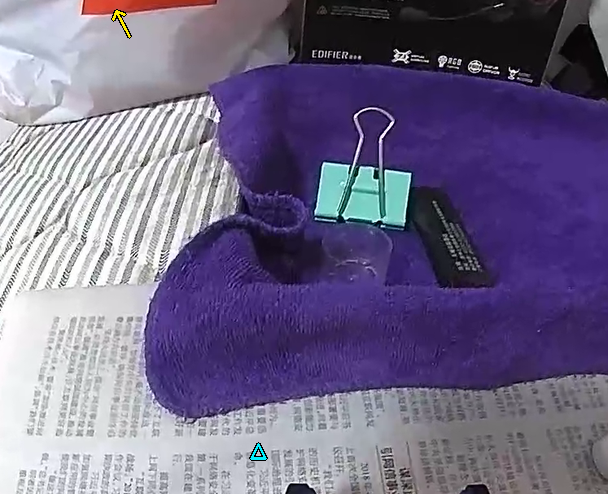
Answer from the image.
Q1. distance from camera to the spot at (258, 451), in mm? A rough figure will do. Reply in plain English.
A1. Around 147 mm.

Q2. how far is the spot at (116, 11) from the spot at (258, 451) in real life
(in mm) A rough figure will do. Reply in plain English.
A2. Looks like 275 mm.

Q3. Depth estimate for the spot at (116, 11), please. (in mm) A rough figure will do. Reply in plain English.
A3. The camera is 278 mm from the spot at (116, 11).

